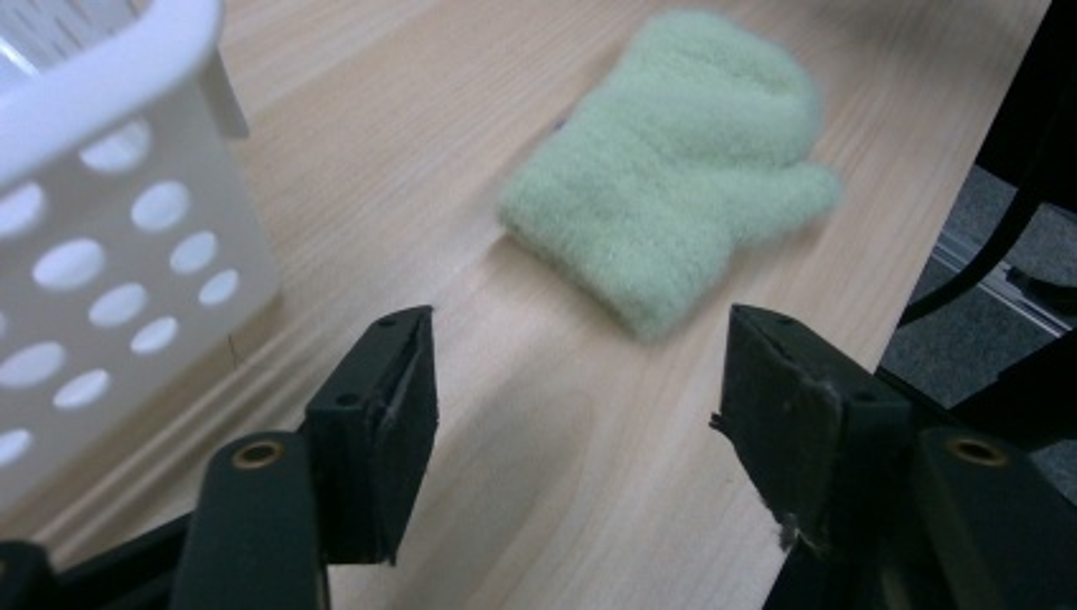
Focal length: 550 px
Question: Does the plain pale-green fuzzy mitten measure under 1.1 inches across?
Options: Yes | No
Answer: No

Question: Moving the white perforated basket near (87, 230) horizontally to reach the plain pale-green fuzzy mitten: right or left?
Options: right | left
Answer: right

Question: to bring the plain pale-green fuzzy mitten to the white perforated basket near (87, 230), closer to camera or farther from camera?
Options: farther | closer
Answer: closer

